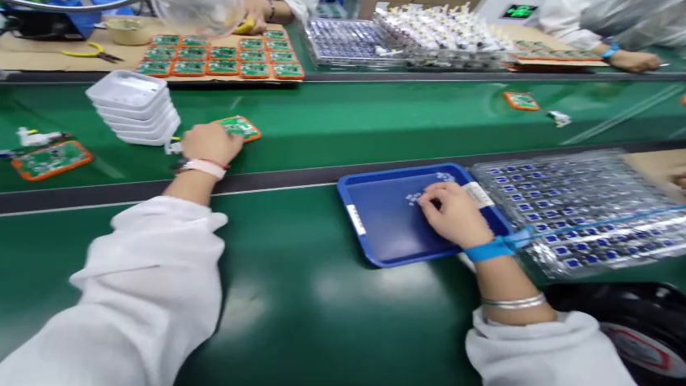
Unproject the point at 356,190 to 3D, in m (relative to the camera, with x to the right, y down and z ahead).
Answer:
(0.018, -0.007, 0.376)

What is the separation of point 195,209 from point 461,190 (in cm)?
33.9

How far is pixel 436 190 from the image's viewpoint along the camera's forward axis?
15.31 inches

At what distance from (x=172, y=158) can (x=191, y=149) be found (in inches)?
3.57

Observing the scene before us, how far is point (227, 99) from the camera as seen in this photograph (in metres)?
0.669

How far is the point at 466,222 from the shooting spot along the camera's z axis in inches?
13.19

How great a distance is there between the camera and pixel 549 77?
821mm

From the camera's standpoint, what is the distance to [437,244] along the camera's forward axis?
1.212ft

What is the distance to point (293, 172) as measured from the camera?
38.9cm

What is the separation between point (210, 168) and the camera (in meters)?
0.299

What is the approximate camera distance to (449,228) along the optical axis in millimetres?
341

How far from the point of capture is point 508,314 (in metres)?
0.306

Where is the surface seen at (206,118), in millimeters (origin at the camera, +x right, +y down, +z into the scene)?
(-411, -295, 697)

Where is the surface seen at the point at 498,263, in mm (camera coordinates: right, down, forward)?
(168, 99, 310)

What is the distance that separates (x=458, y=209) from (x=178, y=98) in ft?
2.506

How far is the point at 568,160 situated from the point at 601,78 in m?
0.720
